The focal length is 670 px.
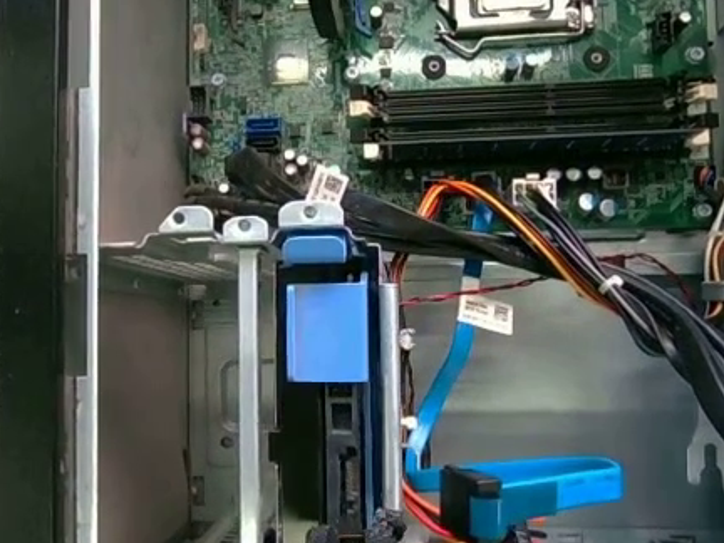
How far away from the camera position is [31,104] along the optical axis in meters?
0.165

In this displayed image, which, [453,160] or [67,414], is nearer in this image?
[67,414]

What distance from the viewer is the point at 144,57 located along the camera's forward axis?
268mm

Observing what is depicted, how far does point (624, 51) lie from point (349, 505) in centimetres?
25.2

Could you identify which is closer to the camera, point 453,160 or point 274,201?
point 274,201

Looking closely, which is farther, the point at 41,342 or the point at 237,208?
the point at 237,208

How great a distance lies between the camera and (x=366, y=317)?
0.578ft

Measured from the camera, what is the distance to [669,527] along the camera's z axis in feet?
1.040

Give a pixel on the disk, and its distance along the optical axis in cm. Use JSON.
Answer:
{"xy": [325, 389], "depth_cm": 17.7}

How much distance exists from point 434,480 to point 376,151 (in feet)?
0.473

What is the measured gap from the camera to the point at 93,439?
164mm

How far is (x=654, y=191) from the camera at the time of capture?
0.315 meters

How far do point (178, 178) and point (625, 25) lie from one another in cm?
22.0

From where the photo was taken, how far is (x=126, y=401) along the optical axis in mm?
241

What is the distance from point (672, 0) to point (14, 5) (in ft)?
0.936

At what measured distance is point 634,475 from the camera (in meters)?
0.320

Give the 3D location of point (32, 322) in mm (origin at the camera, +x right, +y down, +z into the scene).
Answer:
(-83, 13, 161)

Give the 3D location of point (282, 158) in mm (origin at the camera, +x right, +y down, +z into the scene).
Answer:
(-38, -54, 318)
